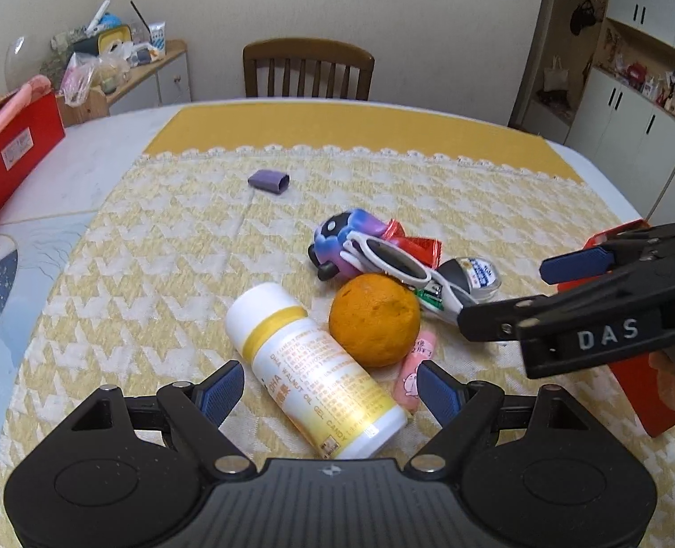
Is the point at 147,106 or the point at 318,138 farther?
the point at 147,106

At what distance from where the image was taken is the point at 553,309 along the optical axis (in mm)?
102

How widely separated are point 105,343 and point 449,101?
1.34m

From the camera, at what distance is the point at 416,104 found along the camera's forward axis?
45.12 inches

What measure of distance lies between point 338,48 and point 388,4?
274 millimetres

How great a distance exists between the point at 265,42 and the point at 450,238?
0.99 m

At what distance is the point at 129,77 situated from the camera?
58.2 centimetres

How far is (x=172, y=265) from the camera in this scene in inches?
9.58

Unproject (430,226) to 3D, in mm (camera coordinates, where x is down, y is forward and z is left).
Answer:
(-44, 301, -86)

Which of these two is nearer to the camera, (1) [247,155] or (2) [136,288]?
(2) [136,288]

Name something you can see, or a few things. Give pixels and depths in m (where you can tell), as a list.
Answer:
- wooden chair (307, 51): 0.905 m
- yellow band (270, 329)
- orange (374, 318): 0.170 m
- pink tube (410, 371)

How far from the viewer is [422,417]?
180mm

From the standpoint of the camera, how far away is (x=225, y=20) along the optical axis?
832 millimetres

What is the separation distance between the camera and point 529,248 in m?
0.30

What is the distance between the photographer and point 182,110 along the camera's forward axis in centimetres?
46.8

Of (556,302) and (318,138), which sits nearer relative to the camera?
(556,302)

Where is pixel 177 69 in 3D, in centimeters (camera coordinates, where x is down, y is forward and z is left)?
(-65.3, 82.4, 50.0)

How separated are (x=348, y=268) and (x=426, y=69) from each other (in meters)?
1.16
